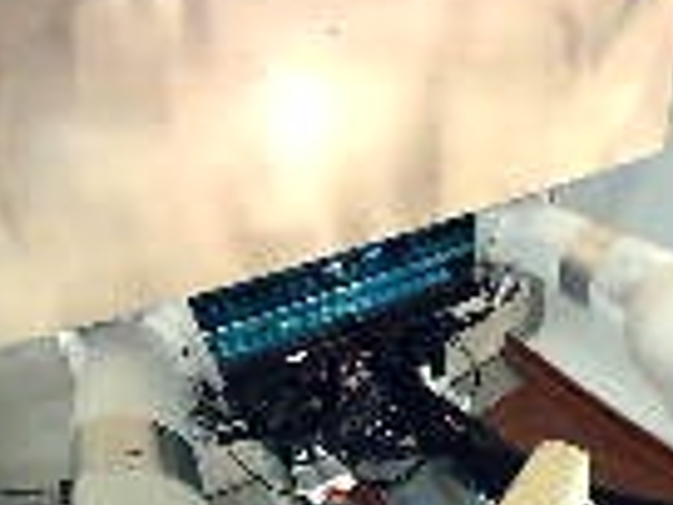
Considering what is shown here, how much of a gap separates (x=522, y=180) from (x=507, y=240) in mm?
79

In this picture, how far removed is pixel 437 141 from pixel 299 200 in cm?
13.3

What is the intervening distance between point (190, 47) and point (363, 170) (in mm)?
162

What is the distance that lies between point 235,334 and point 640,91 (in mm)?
631

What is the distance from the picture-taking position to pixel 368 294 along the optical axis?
445 mm

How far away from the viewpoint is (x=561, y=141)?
37.8 centimetres

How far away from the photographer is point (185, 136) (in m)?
0.263

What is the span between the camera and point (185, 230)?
0.294m

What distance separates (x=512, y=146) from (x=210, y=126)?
290 millimetres

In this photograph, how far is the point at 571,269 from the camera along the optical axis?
34.0 cm

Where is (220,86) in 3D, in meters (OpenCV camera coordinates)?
(-0.087, -0.106, 0.254)

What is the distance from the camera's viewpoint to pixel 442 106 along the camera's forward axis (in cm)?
31.0

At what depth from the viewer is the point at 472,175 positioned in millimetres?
357

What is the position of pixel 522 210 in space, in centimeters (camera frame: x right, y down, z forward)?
(21.9, -4.6, 41.4)

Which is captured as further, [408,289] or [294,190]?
[408,289]

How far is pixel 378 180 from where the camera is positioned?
0.324m

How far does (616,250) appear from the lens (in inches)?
11.83

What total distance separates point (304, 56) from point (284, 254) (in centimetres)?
15.5

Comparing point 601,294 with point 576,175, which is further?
point 576,175

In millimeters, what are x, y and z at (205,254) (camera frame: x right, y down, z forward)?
(-102, 4, 308)
